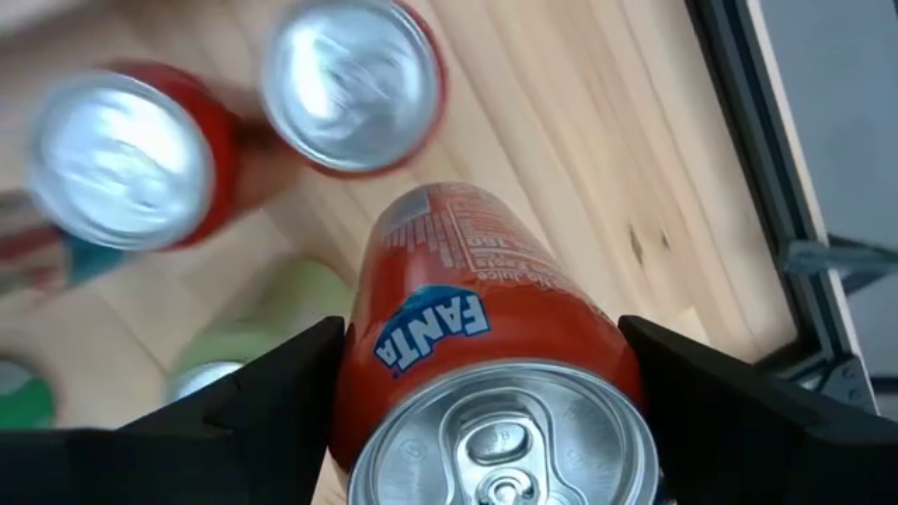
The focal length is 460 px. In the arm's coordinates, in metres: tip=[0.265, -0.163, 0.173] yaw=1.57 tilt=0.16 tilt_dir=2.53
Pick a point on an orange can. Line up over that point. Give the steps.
Orange can: pixel (483, 379)
Where the gripper would land: (490, 332)
Gap right in the image ≈ -0.009 m
Gap up in the image ≈ 0.009 m (measured in the arm's xy plane; from this camera angle, the point appears below the landing spot)
Image right, in the arm's axes = (cos(yaw), sin(yaw)) = (cos(1.57), sin(1.57)) = (0.001, 1.000)
Image up, in the arm's axes = (-sin(yaw), cos(yaw)) = (-1.000, 0.001)
Move = gap right × image right + gap up × image up = -0.009 × (0.001, 1.000) + 0.009 × (-1.000, 0.001) = (-0.009, -0.009) m
Target = tip + move = (0.265, -0.163) + (-0.009, -0.009) = (0.256, -0.172) m
Length of the move = √((-0.009)² + (-0.009)²) = 0.013 m
Lined up before the move (within 0.02 m)? 0.013 < 0.02, so yes
